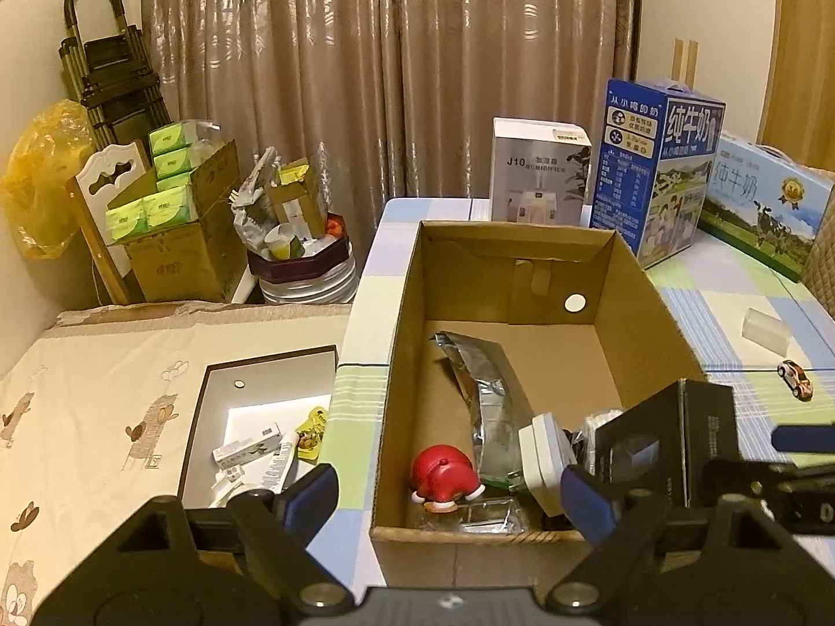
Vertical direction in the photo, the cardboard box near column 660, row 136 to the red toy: down.
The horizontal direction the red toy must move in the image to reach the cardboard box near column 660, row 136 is right.
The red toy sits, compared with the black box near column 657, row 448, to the left in the photo.
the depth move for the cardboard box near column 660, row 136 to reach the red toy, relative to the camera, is closer
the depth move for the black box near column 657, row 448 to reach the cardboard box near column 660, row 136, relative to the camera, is farther
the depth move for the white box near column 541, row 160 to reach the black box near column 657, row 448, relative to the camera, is closer
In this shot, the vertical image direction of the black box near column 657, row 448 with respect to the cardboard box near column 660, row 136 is down.
